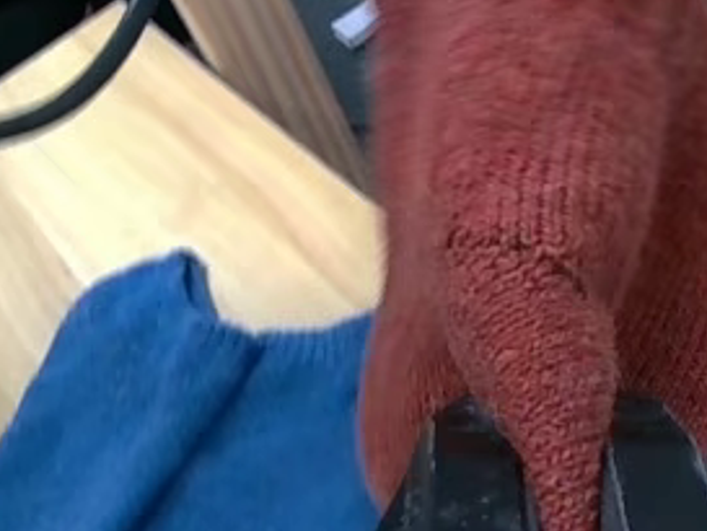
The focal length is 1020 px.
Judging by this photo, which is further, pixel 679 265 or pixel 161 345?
pixel 161 345

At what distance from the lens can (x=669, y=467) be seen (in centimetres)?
7.0

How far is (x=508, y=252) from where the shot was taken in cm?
8.1

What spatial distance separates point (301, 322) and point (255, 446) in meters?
0.056

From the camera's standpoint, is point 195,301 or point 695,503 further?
point 195,301

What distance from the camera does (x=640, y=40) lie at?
95 millimetres

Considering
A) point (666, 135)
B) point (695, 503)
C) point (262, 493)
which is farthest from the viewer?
point (262, 493)

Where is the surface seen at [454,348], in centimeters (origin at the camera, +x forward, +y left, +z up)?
(8.4, -0.9, -0.7)

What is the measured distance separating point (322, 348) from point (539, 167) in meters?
0.257

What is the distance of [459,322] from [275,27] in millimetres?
433

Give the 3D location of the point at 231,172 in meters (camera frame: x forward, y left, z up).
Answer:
(0.440, 0.051, 0.039)

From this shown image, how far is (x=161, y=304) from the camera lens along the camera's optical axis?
0.383 m

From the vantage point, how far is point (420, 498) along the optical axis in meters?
0.070

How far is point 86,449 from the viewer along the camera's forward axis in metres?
0.350

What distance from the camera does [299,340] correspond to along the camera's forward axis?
34.4 cm

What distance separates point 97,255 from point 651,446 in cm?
38.7

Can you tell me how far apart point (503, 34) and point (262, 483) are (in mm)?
239

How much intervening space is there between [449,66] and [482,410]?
3.6cm

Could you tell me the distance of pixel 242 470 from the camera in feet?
1.046

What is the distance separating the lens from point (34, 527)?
13.05 inches

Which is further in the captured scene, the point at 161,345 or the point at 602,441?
the point at 161,345

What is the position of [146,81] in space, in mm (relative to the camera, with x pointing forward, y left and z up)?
(515, 101, 90)

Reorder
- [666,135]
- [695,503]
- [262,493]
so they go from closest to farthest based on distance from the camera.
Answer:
[695,503], [666,135], [262,493]
